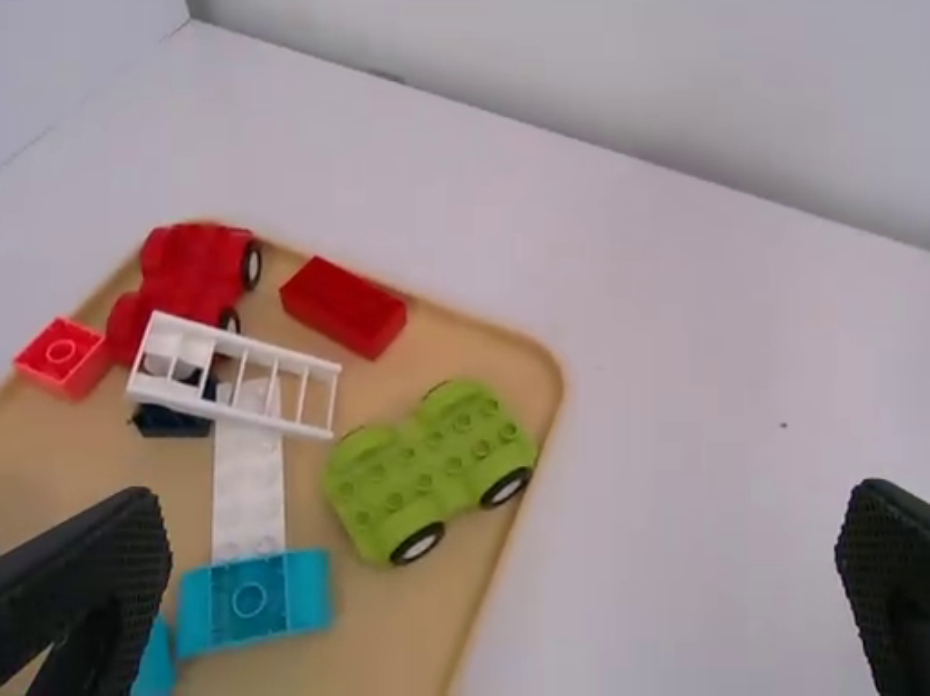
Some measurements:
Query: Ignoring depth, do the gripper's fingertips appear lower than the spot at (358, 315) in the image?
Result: Yes.
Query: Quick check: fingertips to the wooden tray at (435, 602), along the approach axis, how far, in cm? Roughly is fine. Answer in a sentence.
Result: Along the tool axis, the wooden tray at (435, 602) sits beyond the tool tip by 15 cm.
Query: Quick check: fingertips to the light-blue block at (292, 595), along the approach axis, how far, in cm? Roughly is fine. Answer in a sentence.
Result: Along the tool axis, the light-blue block at (292, 595) sits beyond the tool tip by 13 cm.
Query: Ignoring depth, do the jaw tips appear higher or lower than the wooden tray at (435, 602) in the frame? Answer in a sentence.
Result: In the frame, the jaw tips appear higher than the wooden tray at (435, 602).
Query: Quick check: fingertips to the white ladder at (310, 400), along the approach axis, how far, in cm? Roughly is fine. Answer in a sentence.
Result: Along the tool axis, the white ladder at (310, 400) sits beyond the tool tip by 23 cm.
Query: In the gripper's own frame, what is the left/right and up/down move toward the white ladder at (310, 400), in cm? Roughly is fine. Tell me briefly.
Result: Shift 10 cm to the left and 15 cm down.
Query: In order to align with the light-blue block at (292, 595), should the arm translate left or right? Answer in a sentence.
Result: Relative to my fingers, the light-blue block at (292, 595) is on my left.
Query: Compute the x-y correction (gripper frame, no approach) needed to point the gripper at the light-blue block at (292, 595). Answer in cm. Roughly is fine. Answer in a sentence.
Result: The gripper should go 9 cm to the left and 18 cm down.
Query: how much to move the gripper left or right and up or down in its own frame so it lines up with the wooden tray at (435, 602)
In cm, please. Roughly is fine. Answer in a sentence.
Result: It's 3 cm to the left and 20 cm down in the gripper's frame.
